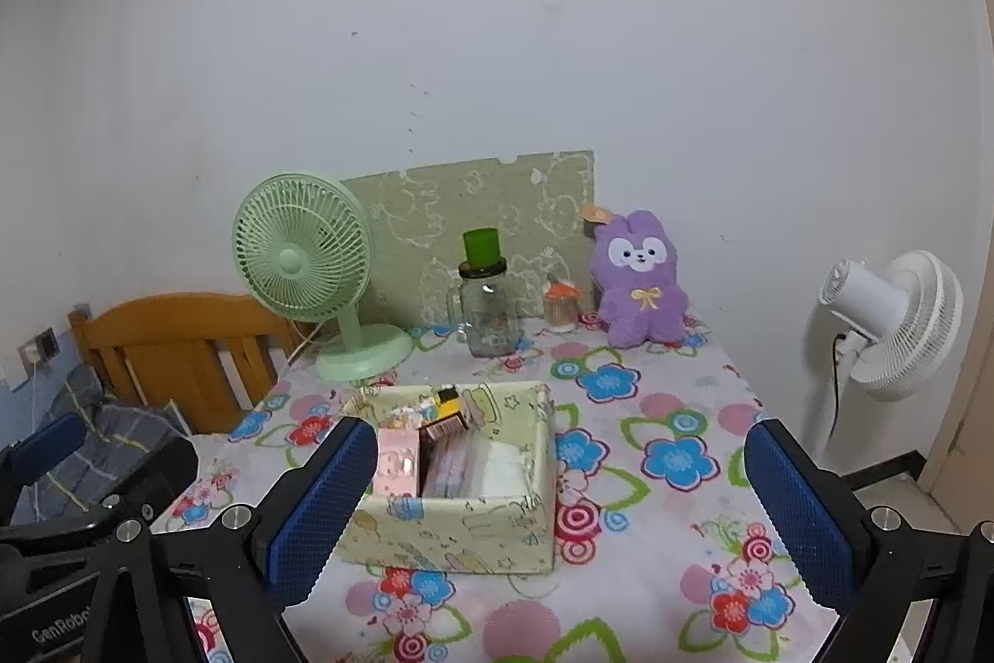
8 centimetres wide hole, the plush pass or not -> no
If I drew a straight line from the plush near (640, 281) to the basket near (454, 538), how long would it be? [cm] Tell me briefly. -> 46.3 centimetres or so.
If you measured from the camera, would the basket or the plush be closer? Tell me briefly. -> The basket is closest.
